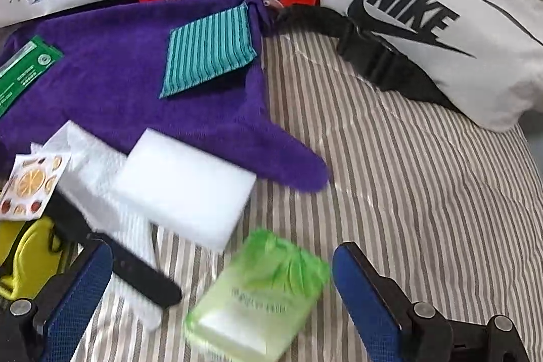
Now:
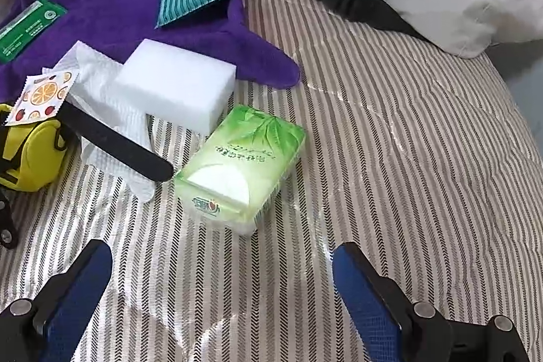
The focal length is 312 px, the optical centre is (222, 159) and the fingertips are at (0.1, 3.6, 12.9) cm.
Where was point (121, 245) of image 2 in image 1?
out of view
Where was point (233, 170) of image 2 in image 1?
[250, 318]
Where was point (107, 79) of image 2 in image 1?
[103, 171]
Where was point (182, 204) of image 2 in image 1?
[191, 343]
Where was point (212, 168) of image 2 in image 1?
[226, 311]
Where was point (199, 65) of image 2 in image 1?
[211, 174]
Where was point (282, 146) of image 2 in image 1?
[306, 292]
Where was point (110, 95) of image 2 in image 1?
[107, 190]
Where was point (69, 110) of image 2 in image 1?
[59, 207]
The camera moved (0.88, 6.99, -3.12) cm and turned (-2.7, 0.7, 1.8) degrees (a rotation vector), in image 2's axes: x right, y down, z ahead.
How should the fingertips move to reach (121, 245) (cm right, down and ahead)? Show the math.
Same point in image 1: out of view, so can't triangulate
Depth ≈ 18.9 cm
Right of the camera ≈ -6.5 cm
Down from the camera ≈ 5.6 cm
From the fingertips = (right, down, depth) − fingertips = (-6.5, 5.6, 18.9) − (0.1, 3.6, 12.9) = (-6.6, 2.0, 6.0) cm
Between the fingers? no
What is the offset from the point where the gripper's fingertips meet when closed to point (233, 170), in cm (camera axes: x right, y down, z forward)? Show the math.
Same point in image 1: (250, 318)
Lens distortion: too large to triangulate
Depth ≈ 18.3 cm
Right of the camera = (x − centre x) × depth / focal length = (233 − 222) × 18.3 / 312 = 0.6 cm
Down from the camera = (y − centre y) × depth / focal length = (170 − 159) × 18.3 / 312 = 0.6 cm
From the fingertips = (right, down, depth) − fingertips = (0.6, 0.6, 18.3) − (0.1, 3.6, 12.9) = (0.5, -3.0, 5.4) cm
Between the fingers? no
